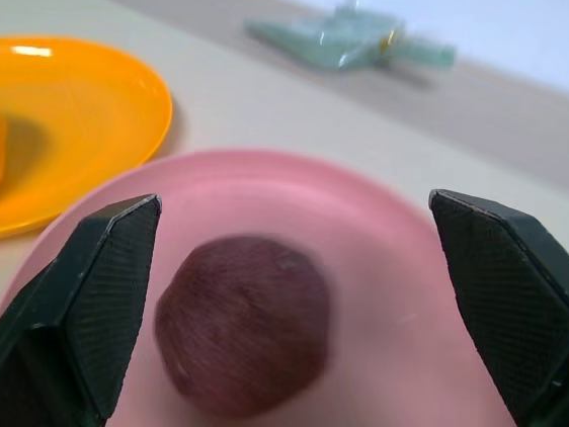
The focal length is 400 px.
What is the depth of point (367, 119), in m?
0.317
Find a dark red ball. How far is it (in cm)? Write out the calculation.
Pixel: (241, 323)
Edge pixels: (155, 327), (329, 327)
Span in pixels = 329 − 155 = 174 px
True span ≈ 6.3 cm
Distance = focal length × true span ÷ span in pixels = 400 × 6.3 ÷ 174 = 14.5 cm
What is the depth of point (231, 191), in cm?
22.2
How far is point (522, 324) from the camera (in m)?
0.067
